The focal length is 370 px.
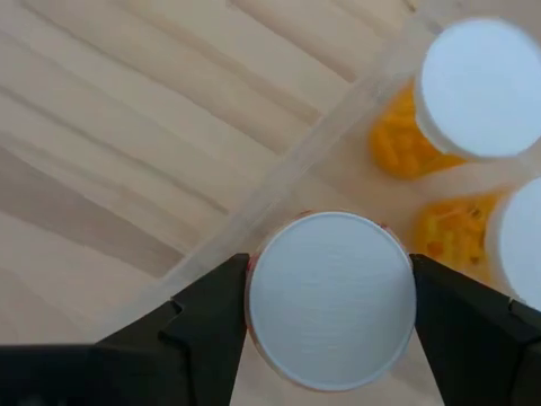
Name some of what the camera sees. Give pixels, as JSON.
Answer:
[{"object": "clear bin", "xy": [280, 182]}]

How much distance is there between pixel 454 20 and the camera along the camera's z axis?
0.186 meters

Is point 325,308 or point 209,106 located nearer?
point 325,308

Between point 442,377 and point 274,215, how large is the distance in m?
0.108

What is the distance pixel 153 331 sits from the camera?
0.064 metres

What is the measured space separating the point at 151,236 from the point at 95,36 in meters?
0.097

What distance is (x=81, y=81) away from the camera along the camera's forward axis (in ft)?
0.574

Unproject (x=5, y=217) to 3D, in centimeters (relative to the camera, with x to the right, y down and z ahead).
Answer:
(-11.7, 0.6, 17.0)

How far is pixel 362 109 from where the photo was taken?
181 mm

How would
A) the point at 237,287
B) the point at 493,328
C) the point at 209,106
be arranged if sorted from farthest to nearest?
the point at 209,106 > the point at 237,287 > the point at 493,328

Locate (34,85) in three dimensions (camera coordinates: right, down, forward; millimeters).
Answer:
(-107, -53, 174)

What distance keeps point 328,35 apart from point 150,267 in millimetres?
143

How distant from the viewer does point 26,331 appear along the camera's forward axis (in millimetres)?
168

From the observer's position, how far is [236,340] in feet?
0.286

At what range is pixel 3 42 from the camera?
0.571 feet

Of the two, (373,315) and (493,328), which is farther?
(373,315)

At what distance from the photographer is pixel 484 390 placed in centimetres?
6.6

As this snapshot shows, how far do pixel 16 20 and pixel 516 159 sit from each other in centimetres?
25.3
